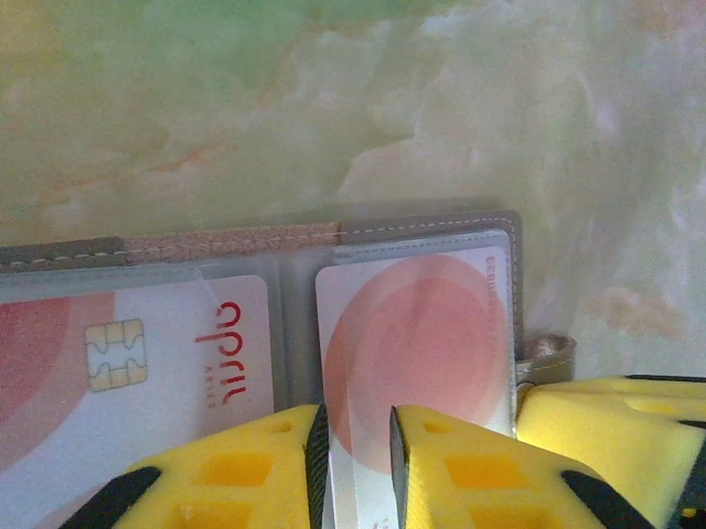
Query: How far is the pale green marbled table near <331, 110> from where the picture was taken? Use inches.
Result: 4.0 in.
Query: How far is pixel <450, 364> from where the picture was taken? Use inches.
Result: 4.2 in.
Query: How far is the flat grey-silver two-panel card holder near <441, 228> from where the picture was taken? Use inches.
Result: 4.6 in.
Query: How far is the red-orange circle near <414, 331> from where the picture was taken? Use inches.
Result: 4.0 in.
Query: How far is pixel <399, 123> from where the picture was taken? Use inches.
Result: 4.3 in.
